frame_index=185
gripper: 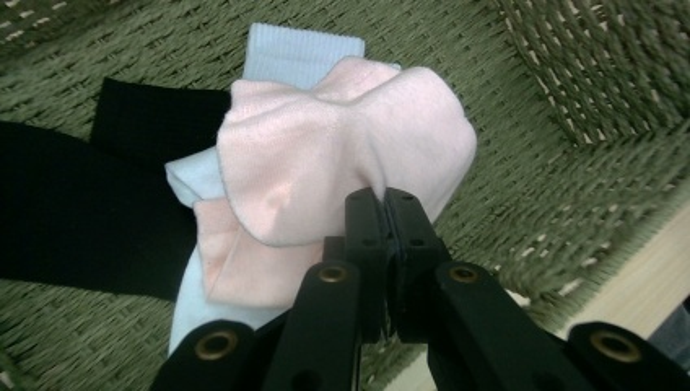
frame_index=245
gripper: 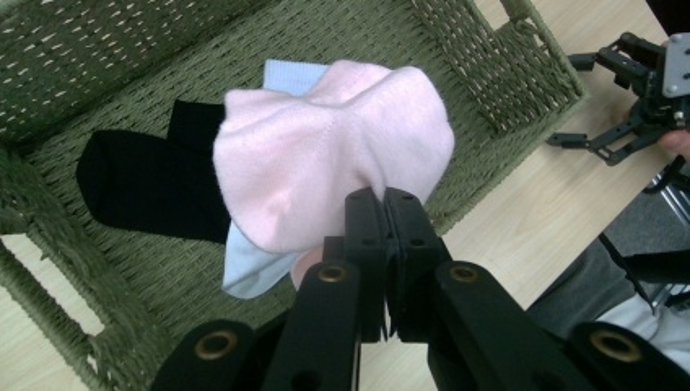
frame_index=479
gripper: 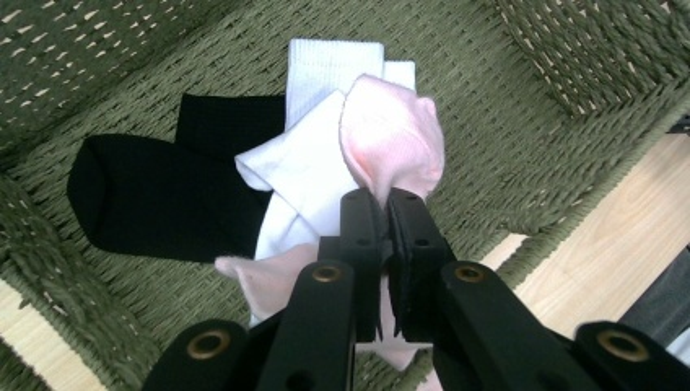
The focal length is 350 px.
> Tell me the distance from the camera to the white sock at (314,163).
~23.8 cm
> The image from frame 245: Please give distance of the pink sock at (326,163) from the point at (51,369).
~32.0 cm
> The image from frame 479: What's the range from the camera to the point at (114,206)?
~23.4 cm
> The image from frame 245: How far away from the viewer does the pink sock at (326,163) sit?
~12.2 cm
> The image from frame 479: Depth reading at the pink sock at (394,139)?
~13.6 cm
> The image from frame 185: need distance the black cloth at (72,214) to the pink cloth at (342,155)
~15.9 cm
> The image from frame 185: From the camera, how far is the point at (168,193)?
~18.9 cm
